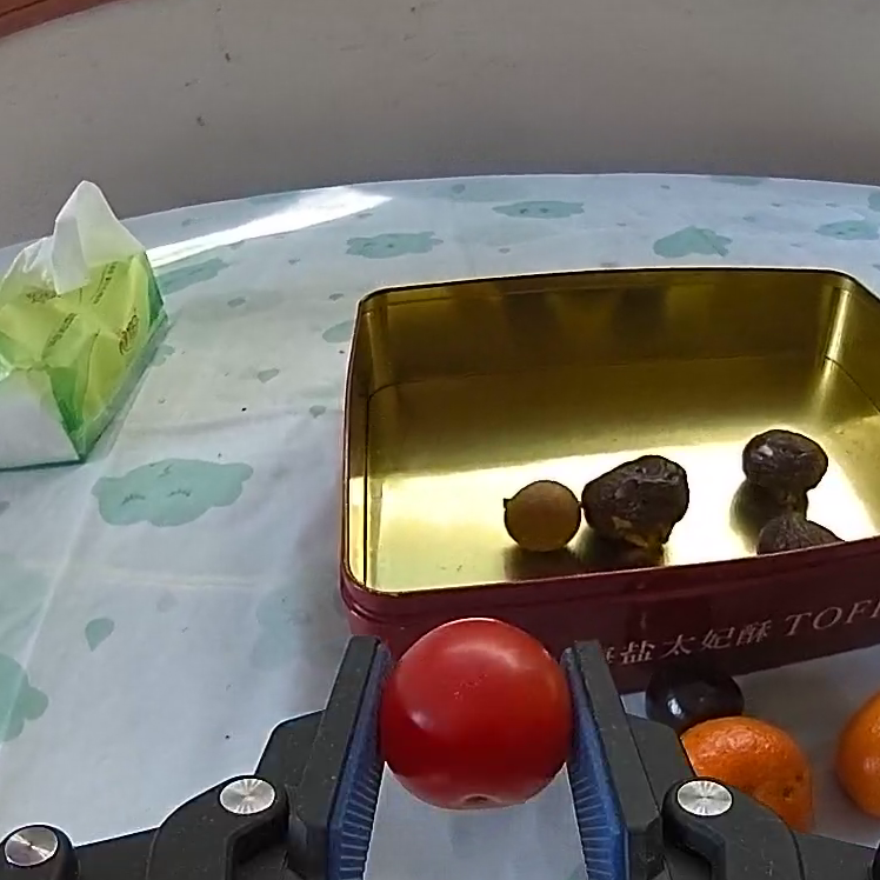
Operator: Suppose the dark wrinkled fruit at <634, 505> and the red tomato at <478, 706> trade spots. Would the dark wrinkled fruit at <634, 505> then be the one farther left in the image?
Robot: Yes.
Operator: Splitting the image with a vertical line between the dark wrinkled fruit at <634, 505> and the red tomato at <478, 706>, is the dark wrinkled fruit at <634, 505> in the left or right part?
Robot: Right.
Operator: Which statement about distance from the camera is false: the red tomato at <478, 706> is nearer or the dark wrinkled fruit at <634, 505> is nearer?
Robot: The dark wrinkled fruit is nearer.
